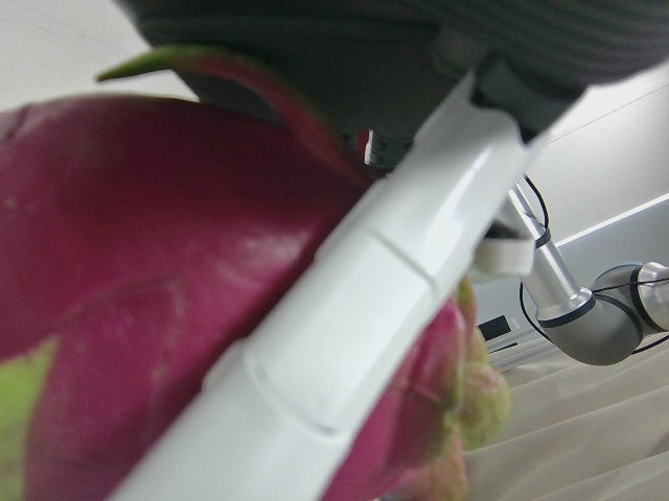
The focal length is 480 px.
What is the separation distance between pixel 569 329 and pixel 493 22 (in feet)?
2.075

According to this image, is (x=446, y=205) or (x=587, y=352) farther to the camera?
(x=587, y=352)

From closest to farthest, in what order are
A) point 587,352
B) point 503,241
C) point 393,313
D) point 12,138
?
1. point 393,313
2. point 12,138
3. point 503,241
4. point 587,352

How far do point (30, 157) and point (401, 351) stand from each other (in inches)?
2.63

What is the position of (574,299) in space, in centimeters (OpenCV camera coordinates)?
(29.7, 6.3, 60.1)

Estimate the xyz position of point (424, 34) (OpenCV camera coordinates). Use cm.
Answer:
(1.4, -3.4, 7.6)

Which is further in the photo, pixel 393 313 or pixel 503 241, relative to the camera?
pixel 503 241

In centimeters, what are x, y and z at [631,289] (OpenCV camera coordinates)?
(37.0, 5.1, 60.3)

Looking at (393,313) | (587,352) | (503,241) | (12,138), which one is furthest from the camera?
(587,352)

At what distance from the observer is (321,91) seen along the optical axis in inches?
3.70

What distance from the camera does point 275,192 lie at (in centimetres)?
8.0

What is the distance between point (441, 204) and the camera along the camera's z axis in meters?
0.065

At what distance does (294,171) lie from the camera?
3.30 inches

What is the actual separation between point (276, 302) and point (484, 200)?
0.034 m

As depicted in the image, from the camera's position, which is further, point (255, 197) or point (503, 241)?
point (503, 241)

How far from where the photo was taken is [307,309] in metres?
0.061

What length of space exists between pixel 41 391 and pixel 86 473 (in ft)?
0.042

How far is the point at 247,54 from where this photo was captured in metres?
0.085

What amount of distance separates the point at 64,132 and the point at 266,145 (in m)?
0.034

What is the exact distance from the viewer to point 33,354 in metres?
0.068

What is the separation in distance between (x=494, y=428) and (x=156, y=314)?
3.67 inches

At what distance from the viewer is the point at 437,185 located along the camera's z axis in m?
0.066

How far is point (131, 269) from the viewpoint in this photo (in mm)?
71
